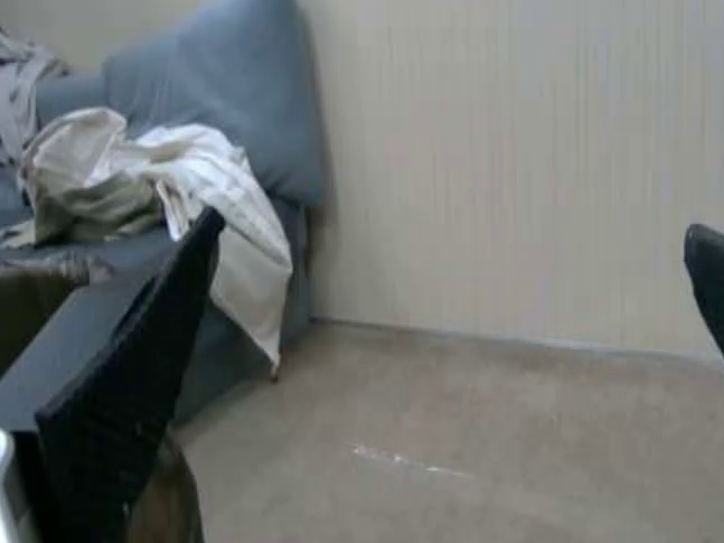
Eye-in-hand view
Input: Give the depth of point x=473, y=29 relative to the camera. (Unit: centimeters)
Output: 109.8 cm
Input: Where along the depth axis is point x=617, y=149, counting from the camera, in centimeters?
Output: 100.7 cm
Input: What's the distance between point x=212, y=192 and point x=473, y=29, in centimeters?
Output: 58.4 cm
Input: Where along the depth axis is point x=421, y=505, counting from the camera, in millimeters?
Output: 795 mm
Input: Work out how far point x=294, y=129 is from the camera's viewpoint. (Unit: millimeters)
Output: 1238 mm
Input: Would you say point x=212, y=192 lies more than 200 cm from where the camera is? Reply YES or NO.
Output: NO
